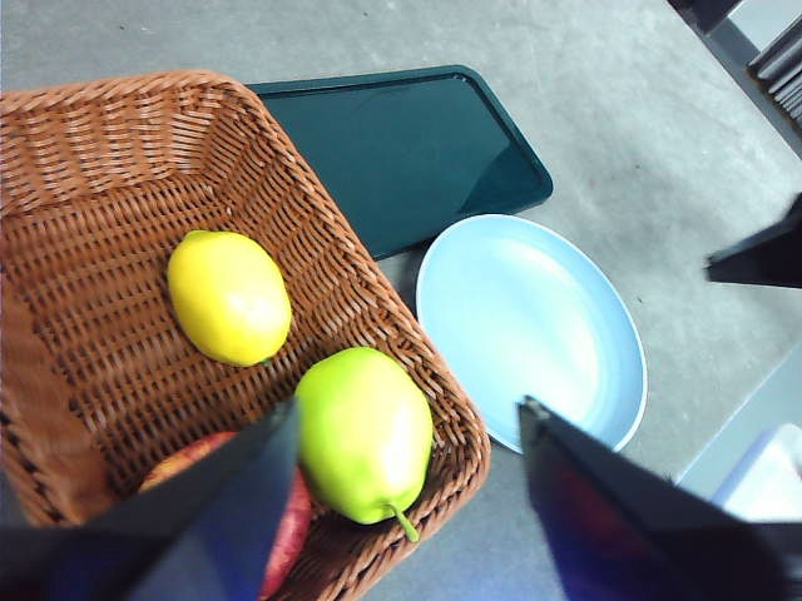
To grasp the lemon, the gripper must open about 5.8 cm.
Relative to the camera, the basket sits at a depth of 32.1 cm.
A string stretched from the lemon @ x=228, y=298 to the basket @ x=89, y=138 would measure 13.1 cm.
